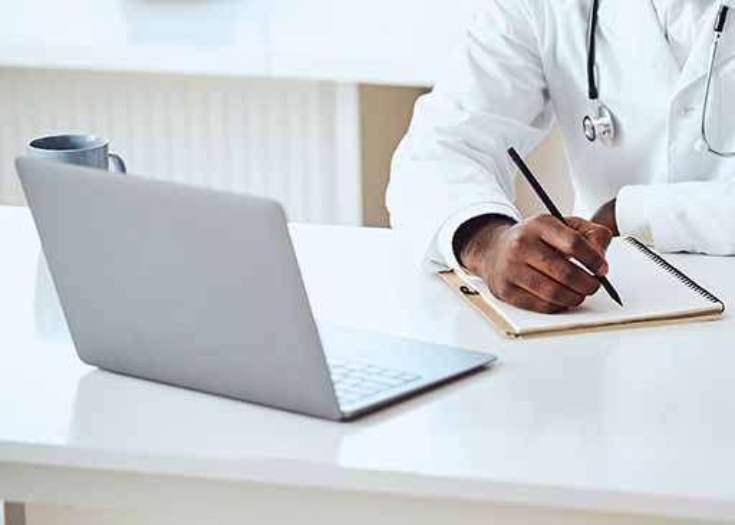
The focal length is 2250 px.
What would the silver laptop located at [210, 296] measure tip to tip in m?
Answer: Approximately 0.35 m.
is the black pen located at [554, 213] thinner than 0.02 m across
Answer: yes
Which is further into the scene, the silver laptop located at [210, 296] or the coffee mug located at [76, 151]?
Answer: The coffee mug.
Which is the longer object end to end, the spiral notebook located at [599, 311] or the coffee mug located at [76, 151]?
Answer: Larger one: the spiral notebook.
